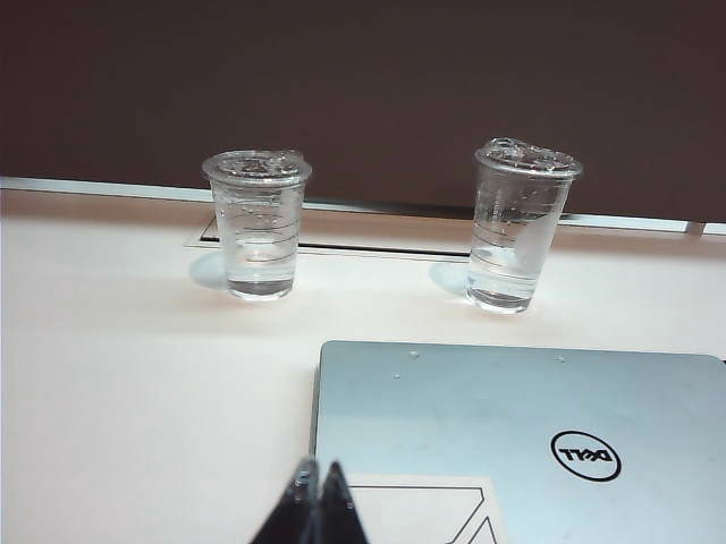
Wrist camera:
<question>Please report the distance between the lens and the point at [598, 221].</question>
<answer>778 millimetres</answer>
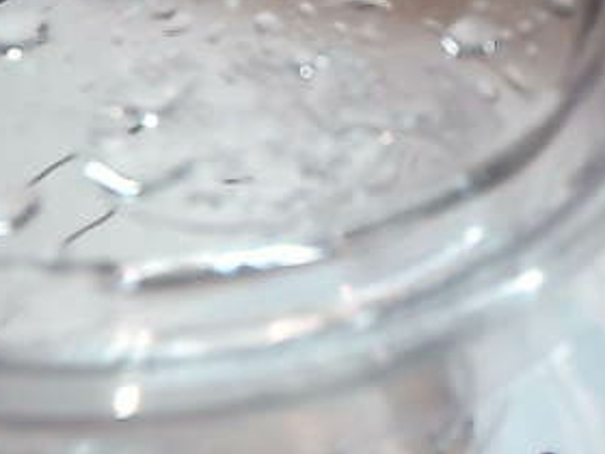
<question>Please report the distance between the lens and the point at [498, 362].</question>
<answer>198 millimetres</answer>
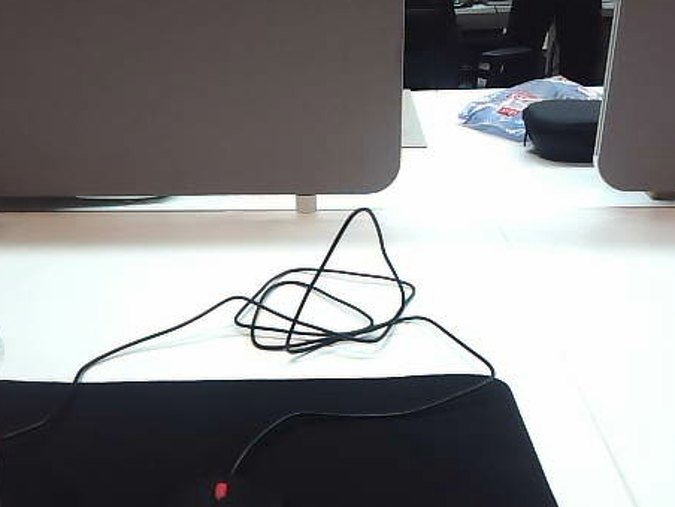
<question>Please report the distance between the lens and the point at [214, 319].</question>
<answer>519 millimetres</answer>
